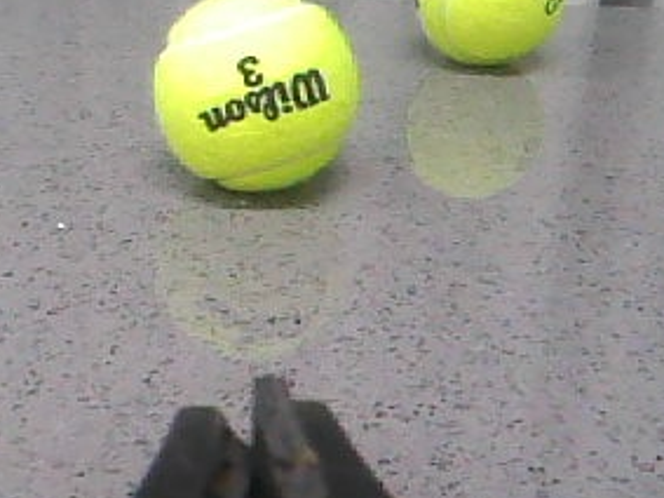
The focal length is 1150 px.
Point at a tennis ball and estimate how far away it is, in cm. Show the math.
Position in the image: (256, 71)
Edge pixels: (156, 88), (357, 88)
Span in the image = 357 − 156 = 201 px
Real span ≈ 6.6 cm
Depth = focal length × real span ÷ span in the image = 1150 × 6.6 ÷ 201 = 37.8 cm
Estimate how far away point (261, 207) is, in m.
0.38
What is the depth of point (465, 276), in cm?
34.1
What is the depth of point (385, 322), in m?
0.31
